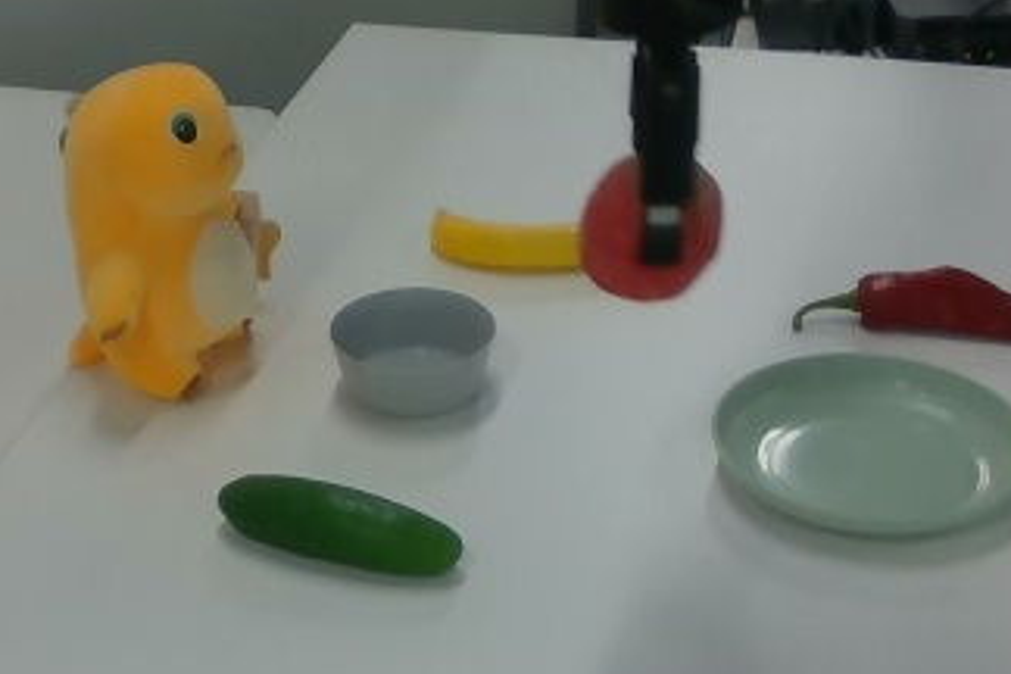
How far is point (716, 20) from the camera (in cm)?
96.4
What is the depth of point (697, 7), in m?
0.96
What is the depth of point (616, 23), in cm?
97.6
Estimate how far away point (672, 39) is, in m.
0.96
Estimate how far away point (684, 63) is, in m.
0.97
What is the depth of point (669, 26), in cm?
96.1
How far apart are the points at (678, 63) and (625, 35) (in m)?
0.03
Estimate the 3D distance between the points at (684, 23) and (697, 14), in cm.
0.7
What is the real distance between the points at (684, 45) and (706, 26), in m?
0.01
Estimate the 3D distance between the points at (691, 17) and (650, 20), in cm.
2.0
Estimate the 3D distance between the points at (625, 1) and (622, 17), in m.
0.009
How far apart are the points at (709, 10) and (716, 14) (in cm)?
0.5
